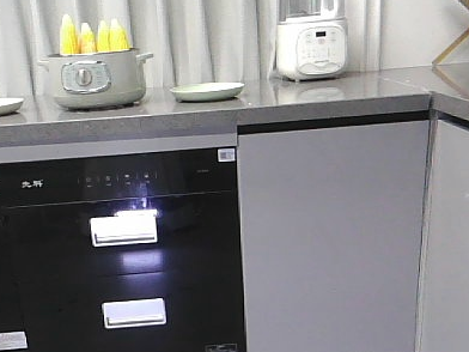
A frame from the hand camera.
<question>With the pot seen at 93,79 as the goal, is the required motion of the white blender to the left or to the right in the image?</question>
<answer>left</answer>
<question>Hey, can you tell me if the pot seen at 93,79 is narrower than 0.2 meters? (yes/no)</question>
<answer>Yes</answer>
